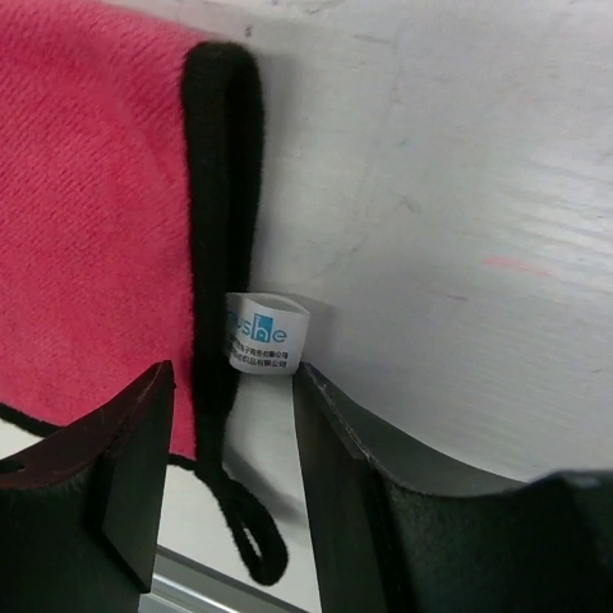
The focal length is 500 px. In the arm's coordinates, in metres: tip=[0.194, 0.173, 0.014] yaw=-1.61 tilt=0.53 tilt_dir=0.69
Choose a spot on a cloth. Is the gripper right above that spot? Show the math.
Cloth: at (41, 165)
Where the gripper would land: (232, 374)
Error right in the picture: about -0.056 m
Error up in the picture: about 0.057 m
Picture right, in the arm's axes = (cos(yaw), sin(yaw)) = (cos(-1.61), sin(-1.61)) = (-0.039, -0.999)
Picture up, in the arm's axes = (-sin(yaw), cos(yaw)) = (0.999, -0.039)
Move = error right * picture right + error up * picture up = -0.056 * (-0.039, -0.999) + 0.057 * (0.999, -0.039) = (0.059, 0.054) m
Goal = tip + move = (0.194, 0.173) + (0.059, 0.054) = (0.253, 0.227) m
Distance to move = sqrt(0.059^2 + 0.054^2) = 0.080 m
Lined up (within 0.02 m)? 0.080 >= 0.02, so no
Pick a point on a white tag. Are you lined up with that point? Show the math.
White tag: at (268, 325)
Where the gripper would land: (232, 374)
Error right in the picture: about 0.011 m
Error up in the picture: about 0.020 m
Picture right, in the arm's axes = (cos(yaw), sin(yaw)) = (cos(-1.61), sin(-1.61)) = (-0.039, -0.999)
Picture up, in the arm's axes = (-sin(yaw), cos(yaw)) = (0.999, -0.039)
Move = error right * picture right + error up * picture up = 0.011 * (-0.039, -0.999) + 0.020 * (0.999, -0.039) = (0.020, -0.012) m
Goal = tip + move = (0.194, 0.173) + (0.020, -0.012) = (0.214, 0.161) m
Distance to move = sqrt(0.020^2 + (-0.012)^2) = 0.023 m
Lined up (within 0.02 m)? 0.023 >= 0.02, so no
